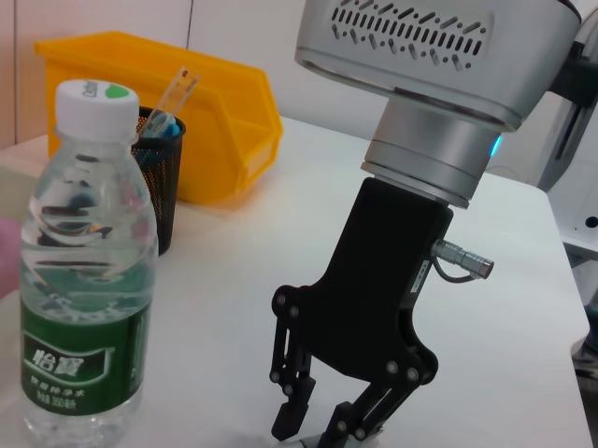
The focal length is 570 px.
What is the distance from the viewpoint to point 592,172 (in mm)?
1946

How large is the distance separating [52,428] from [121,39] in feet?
1.58

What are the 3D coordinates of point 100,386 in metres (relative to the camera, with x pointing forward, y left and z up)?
(0.272, 0.091, -0.076)

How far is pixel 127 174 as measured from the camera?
0.803 feet

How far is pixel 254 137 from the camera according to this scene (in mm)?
640

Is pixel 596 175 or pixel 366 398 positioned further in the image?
pixel 596 175

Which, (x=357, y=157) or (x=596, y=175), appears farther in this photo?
(x=596, y=175)

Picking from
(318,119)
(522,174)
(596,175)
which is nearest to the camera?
(318,119)

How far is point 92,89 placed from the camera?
0.23m

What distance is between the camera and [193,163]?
0.54 meters

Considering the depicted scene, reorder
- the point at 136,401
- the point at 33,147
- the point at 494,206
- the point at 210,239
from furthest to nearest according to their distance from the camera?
the point at 494,206 → the point at 33,147 → the point at 210,239 → the point at 136,401

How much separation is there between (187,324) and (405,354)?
0.653 ft

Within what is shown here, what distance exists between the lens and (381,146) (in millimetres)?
241

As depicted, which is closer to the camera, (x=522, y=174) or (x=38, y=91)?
(x=38, y=91)

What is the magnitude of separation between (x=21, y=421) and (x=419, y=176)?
0.782 ft

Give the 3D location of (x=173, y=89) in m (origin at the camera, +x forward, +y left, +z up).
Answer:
(0.453, 0.095, 0.109)

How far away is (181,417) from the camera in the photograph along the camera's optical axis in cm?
32.5

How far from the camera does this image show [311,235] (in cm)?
56.0

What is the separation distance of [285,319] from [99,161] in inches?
4.27

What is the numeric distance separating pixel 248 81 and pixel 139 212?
0.41m

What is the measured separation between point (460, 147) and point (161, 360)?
0.764ft

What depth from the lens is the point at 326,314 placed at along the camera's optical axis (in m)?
0.26

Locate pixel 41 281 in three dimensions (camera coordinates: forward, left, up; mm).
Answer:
(241, 105, -23)
